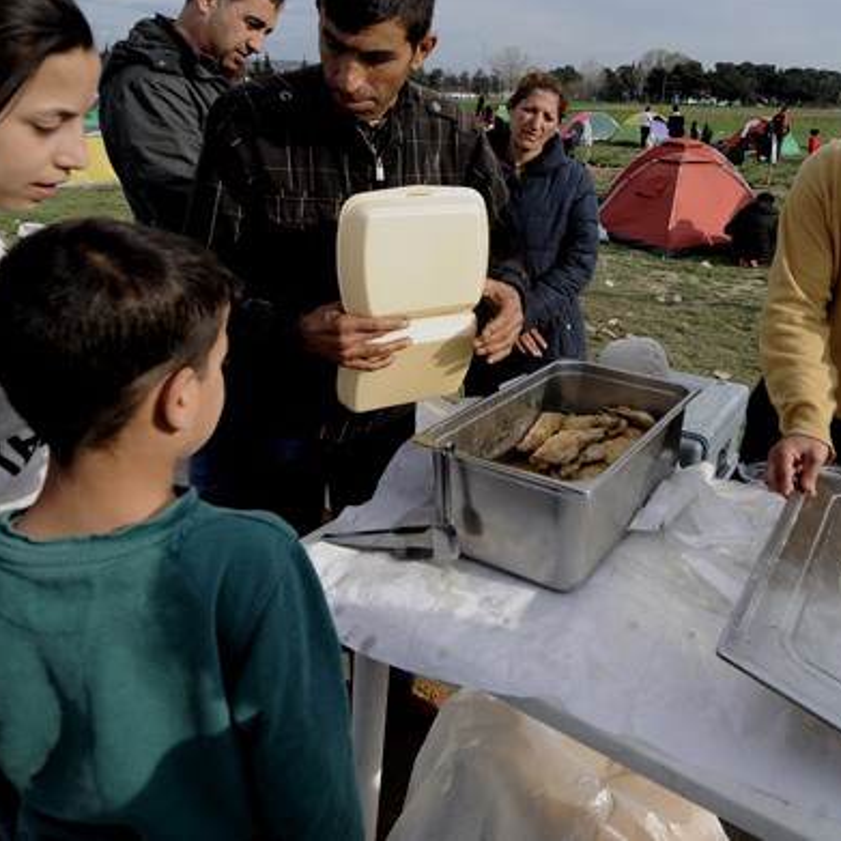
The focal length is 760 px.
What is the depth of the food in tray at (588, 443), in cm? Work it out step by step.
Endpoints: (502, 460), (654, 420)
True size ≈ 32.3 cm
Apparent size = √((654 − 502)² + (460 − 420)²) = 157 px
Distance = focal length × true size ÷ apparent size = 760 × 32.3 ÷ 157 = 156.4 cm
